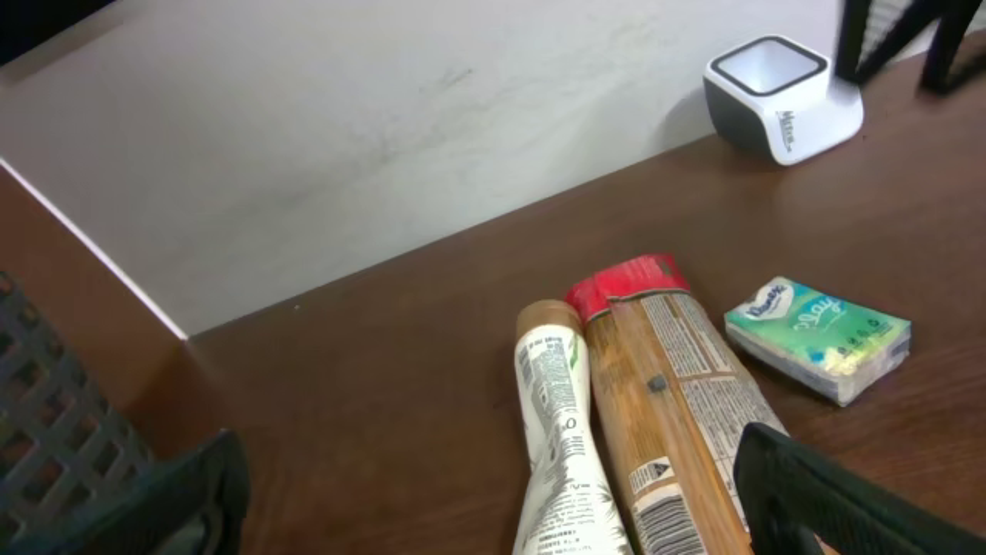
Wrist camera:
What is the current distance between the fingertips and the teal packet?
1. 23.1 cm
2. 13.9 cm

1.

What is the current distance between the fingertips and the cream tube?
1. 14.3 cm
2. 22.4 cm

1.

